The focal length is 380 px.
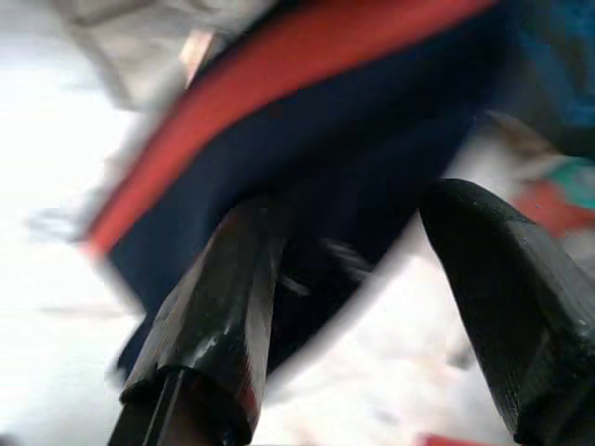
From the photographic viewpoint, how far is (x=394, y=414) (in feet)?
2.964

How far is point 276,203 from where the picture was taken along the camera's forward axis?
0.087 m

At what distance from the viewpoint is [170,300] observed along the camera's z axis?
0.063 meters

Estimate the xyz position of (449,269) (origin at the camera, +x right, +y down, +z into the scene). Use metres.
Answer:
(0.035, 0.012, 0.087)

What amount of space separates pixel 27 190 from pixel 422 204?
1000mm

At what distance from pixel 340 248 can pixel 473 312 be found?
0.124 feet

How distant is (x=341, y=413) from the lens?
34.12 inches

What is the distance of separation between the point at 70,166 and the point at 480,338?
3.344 ft

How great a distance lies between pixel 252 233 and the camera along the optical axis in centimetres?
7.3

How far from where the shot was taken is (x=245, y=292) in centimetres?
6.1

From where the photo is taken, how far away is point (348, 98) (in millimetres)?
90

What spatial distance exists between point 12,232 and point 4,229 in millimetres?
18

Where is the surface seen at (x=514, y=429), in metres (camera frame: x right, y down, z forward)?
(0.038, 0.036, 0.065)

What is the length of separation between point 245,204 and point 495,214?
52mm

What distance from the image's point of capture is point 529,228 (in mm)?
69

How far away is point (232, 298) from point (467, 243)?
0.051m

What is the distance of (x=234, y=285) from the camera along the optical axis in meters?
0.061

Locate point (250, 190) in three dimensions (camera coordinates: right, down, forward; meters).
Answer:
(-0.013, -0.008, 0.102)
